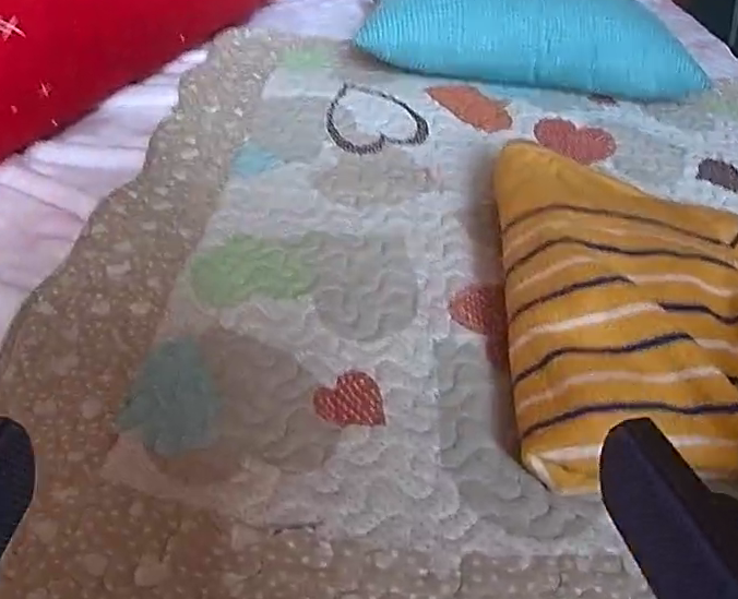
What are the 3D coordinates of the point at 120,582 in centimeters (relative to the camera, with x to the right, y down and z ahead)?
(-10.9, 13.1, 27.0)

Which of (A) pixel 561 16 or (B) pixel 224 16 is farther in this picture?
(B) pixel 224 16

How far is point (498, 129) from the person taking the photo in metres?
0.673

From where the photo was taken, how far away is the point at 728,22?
9.445 feet

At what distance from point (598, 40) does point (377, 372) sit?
52.3 centimetres

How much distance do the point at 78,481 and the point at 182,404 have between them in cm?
7.9

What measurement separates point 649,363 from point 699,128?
1.659ft

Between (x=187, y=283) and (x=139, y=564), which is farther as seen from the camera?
(x=187, y=283)

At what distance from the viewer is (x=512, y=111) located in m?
0.702

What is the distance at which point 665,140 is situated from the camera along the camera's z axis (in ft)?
2.257

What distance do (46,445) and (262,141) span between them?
390 mm

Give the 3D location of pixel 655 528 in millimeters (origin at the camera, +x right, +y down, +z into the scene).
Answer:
(43, 35, 91)

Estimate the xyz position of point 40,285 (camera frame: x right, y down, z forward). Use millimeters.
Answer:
(-228, -6, 429)

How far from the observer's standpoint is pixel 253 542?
0.300 metres

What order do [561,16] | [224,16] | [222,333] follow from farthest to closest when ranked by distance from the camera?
1. [224,16]
2. [561,16]
3. [222,333]

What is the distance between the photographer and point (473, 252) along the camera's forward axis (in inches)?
19.80

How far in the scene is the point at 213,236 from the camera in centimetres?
50.4

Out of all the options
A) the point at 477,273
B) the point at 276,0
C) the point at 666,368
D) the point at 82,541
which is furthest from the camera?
the point at 276,0

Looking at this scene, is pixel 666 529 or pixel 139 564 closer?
pixel 666 529

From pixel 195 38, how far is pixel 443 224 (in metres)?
0.480

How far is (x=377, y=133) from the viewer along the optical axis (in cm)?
65.6

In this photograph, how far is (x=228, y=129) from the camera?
2.102 ft

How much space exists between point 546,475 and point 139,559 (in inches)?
7.87
